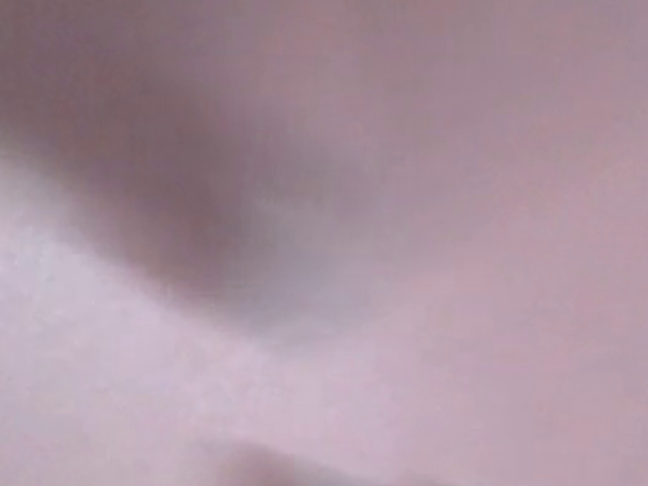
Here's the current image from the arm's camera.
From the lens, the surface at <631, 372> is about 5.6 inches away.
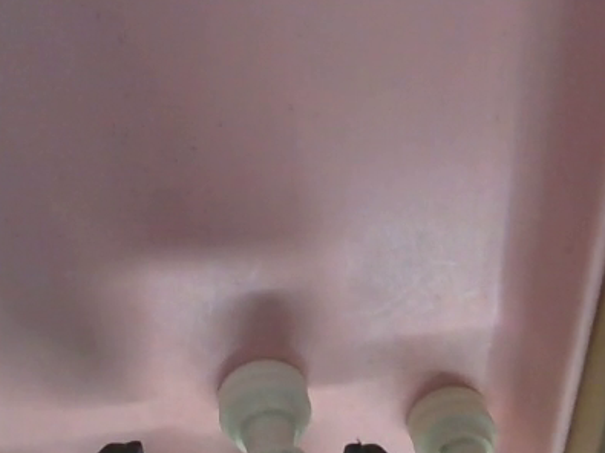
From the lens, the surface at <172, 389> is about 4.0 inches away.
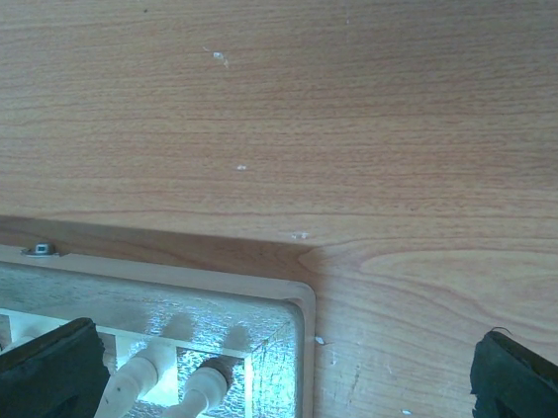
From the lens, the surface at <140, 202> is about 7.3 inches away.
